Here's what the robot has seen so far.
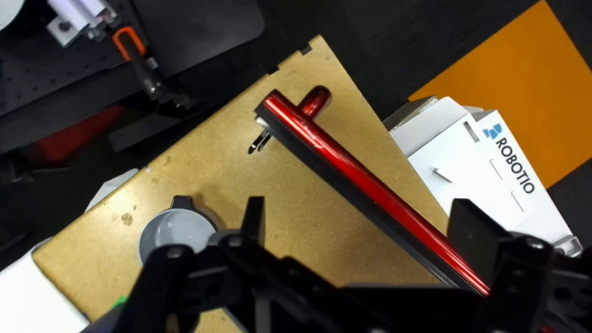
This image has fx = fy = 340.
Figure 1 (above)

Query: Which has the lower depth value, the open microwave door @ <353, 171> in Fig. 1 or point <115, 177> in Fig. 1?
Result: The open microwave door @ <353, 171> in Fig. 1.
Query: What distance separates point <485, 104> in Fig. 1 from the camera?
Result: 1.259 m.
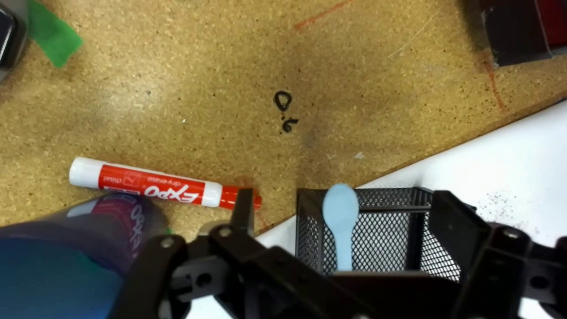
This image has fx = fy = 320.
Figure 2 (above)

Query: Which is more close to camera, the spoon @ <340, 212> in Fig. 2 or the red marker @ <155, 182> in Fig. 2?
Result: The spoon.
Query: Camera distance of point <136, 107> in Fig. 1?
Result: 0.843 m.
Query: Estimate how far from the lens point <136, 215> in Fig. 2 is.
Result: 0.183 m.
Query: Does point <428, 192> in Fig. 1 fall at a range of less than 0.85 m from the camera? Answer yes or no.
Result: Yes.
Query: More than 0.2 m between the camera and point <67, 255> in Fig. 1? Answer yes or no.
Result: Yes.
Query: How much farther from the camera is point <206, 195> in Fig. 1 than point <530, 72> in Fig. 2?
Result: 0.300 m.
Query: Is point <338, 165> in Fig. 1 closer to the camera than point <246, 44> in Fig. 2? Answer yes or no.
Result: No.
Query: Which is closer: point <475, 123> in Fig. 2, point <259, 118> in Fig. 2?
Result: Point <259, 118> in Fig. 2.
